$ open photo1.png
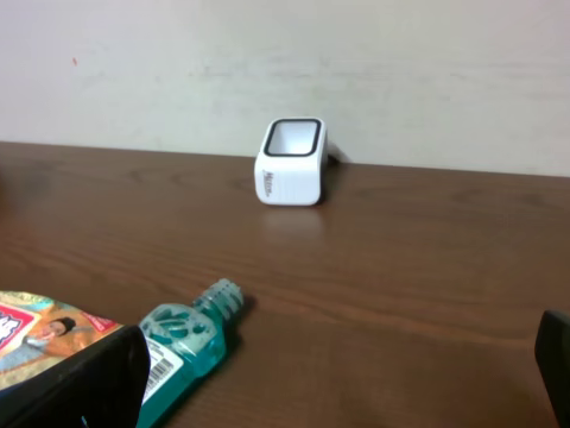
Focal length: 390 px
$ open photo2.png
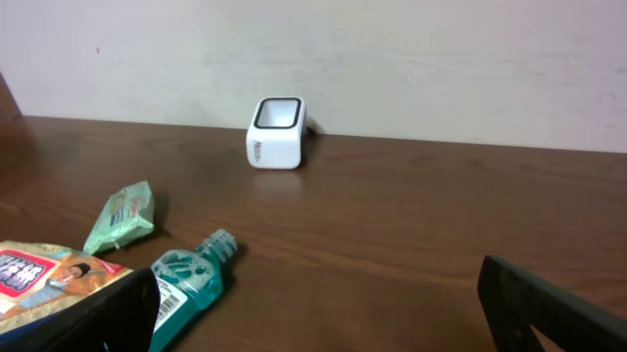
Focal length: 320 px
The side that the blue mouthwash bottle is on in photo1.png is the left.
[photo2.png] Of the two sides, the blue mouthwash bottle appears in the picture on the left.
